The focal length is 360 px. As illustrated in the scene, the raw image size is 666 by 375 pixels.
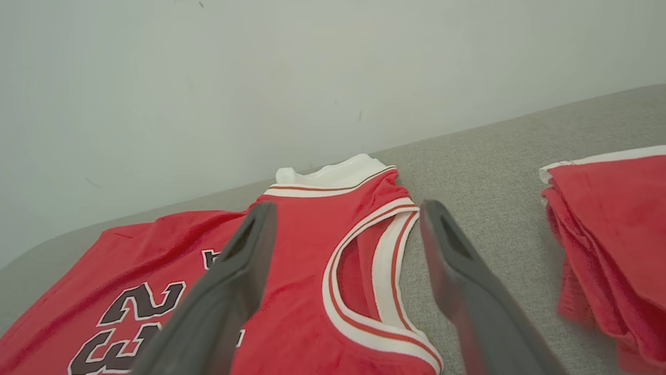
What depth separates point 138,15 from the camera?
0.569 m

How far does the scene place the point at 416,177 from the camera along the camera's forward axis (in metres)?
0.358

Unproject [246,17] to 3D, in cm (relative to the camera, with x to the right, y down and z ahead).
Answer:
(-13.1, -25.8, 55.0)

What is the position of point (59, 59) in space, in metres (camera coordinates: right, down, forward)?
(-0.463, -0.218, 0.624)

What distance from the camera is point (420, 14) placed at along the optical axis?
51.5 centimetres

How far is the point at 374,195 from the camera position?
1.048 feet

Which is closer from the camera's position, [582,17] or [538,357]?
[538,357]

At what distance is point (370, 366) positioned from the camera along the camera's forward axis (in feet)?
0.662

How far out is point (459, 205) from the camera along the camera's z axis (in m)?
0.296

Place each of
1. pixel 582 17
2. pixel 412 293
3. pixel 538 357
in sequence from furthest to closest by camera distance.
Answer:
pixel 582 17
pixel 412 293
pixel 538 357

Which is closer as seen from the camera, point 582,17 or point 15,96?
point 582,17

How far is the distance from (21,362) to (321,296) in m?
0.272

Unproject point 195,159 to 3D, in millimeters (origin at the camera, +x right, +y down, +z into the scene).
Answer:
(-256, -52, 696)

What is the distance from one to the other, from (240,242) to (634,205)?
7.95 inches

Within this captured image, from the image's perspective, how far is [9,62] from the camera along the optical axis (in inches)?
25.12

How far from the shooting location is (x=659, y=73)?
0.510 m

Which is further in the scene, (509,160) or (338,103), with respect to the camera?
(338,103)

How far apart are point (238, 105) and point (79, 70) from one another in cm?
27.9

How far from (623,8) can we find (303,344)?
2.018ft

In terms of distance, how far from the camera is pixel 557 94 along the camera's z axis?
54.8 centimetres

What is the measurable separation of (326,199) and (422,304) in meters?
0.158

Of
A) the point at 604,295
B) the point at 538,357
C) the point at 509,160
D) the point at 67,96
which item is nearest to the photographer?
the point at 538,357

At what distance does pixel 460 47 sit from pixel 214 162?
1.563 feet
